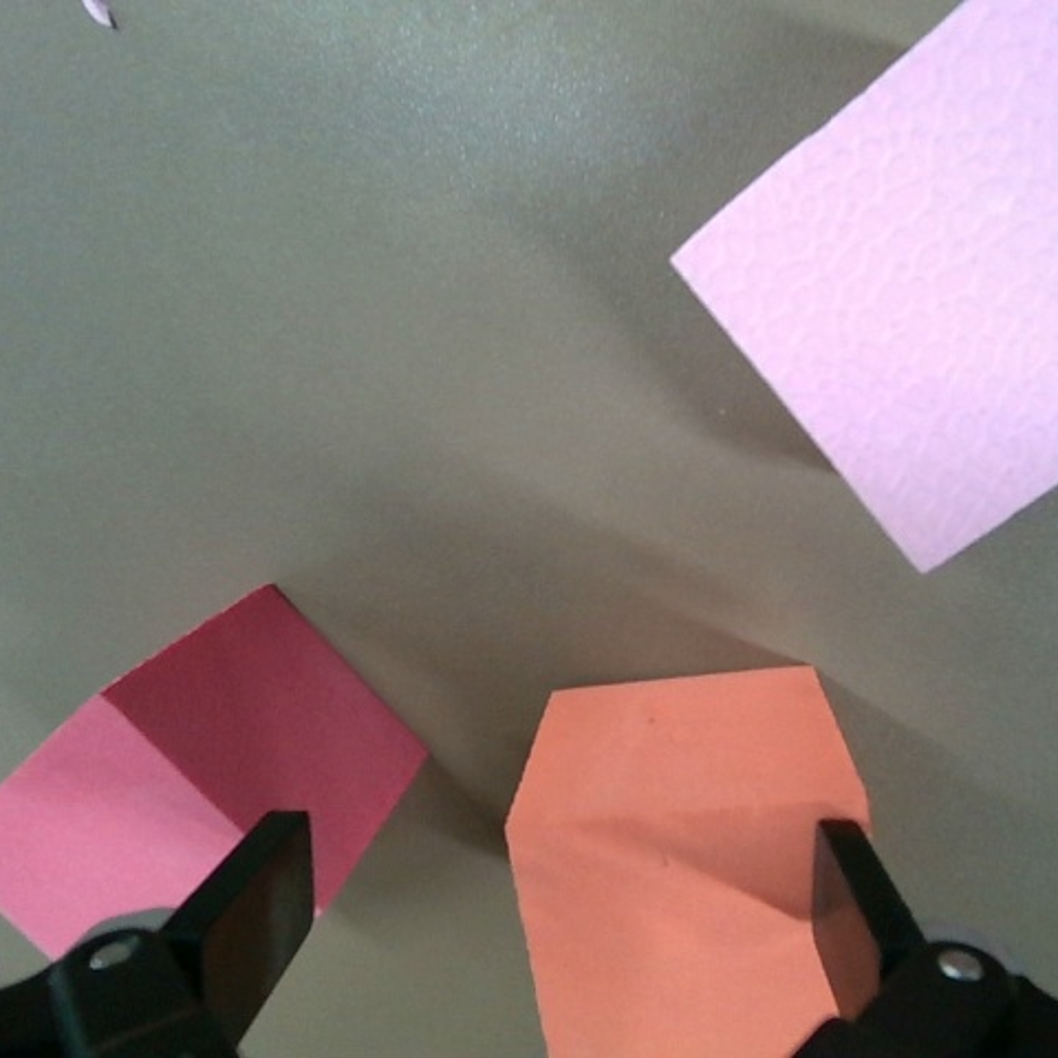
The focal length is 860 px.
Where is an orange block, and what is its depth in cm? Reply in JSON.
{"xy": [671, 799], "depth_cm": 15.2}
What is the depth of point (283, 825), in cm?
14.2
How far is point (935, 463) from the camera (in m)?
0.122
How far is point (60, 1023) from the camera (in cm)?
9.5
